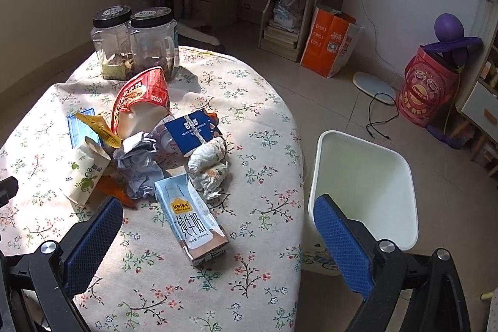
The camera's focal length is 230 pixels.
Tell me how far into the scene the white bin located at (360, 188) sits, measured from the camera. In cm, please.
47.0 cm

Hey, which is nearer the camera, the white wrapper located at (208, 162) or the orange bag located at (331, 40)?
the white wrapper

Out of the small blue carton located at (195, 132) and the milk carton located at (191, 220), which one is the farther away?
the small blue carton

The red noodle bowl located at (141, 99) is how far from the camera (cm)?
32.3 cm

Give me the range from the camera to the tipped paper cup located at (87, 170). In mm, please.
268 mm

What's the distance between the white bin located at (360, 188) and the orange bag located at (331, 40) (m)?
0.805 m

